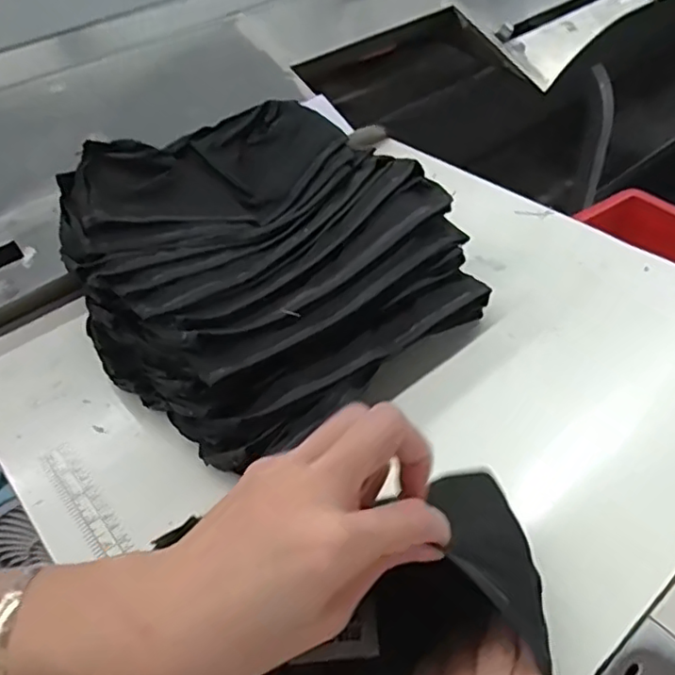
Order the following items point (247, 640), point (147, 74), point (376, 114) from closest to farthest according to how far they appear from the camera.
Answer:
point (247, 640), point (147, 74), point (376, 114)

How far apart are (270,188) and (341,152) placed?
0.068 metres

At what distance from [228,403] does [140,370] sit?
0.282 feet

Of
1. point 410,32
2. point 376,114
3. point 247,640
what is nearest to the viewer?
point 247,640

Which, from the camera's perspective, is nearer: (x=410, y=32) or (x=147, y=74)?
(x=147, y=74)

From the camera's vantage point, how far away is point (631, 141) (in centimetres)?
172.7

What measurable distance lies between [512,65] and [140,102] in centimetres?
62.5

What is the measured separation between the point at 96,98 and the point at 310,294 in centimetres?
64.9

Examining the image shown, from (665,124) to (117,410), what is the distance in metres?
1.848

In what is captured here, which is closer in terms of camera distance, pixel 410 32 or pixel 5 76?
pixel 5 76

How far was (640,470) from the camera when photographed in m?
0.403

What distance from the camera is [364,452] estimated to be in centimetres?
22.9

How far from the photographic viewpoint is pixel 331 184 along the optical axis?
51.3 centimetres

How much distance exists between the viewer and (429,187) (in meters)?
0.498

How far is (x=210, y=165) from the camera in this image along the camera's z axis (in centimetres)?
58.8

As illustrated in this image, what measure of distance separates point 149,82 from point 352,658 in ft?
2.971

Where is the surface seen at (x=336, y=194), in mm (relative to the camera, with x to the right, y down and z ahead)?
(-1, -116, 506)

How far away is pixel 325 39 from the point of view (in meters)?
1.100

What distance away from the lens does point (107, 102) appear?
3.034 feet

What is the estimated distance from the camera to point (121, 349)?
1.568 feet

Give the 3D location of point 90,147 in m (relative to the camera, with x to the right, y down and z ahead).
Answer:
(-0.206, -0.158, 0.520)

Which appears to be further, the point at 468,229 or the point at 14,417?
the point at 468,229

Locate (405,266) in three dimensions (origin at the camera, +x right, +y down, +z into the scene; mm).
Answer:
(51, -53, 464)
